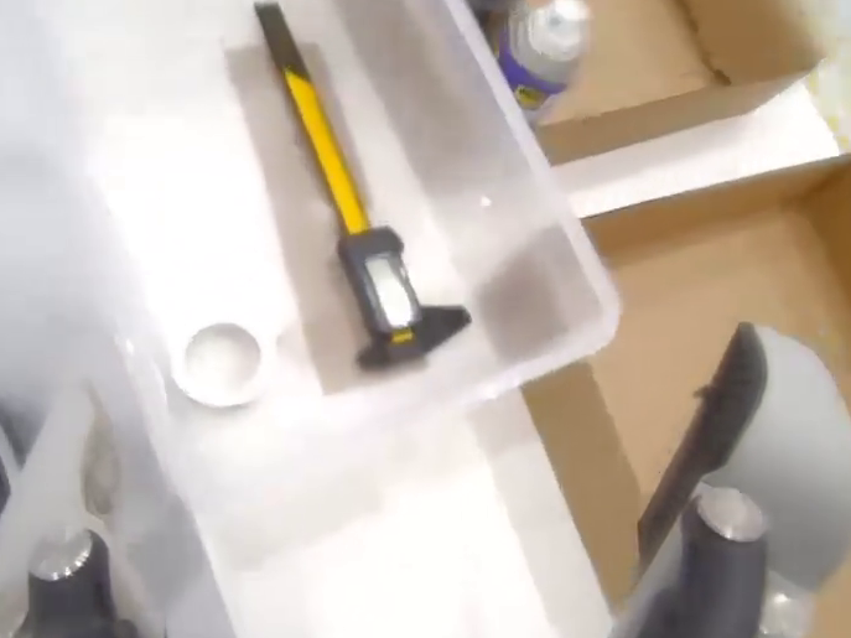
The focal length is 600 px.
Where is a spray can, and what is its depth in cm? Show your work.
Position in the image: (540, 48)
Edge pixels: (509, 21), (574, 75)
Apparent size = sqrt((574 - 509)**2 + (75 - 21)**2) = 85 px
Actual size ~ 4.2 cm
Distance = focal length * actual size / apparent size = 600 * 4.2 / 85 = 29.6 cm
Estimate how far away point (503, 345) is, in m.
0.34
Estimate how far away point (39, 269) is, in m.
0.67
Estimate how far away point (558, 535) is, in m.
0.33
